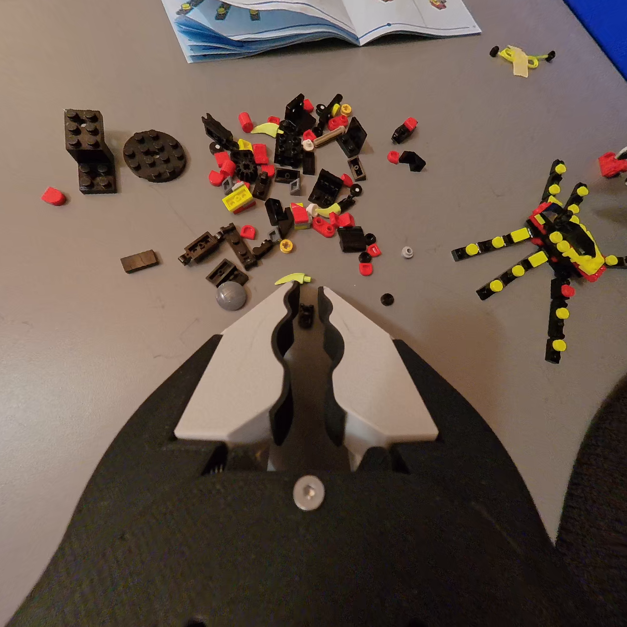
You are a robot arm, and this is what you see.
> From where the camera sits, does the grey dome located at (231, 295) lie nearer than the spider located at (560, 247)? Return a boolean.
True
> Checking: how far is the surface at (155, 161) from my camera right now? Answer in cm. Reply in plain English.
Looks like 15.1 centimeters.
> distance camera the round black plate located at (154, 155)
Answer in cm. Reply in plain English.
Approximately 15.3 centimeters.
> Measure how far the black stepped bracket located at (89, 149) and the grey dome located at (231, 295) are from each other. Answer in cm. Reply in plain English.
Around 10.2 centimeters, point to point.
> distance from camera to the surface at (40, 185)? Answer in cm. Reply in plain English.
Depth: 13.8 centimeters.
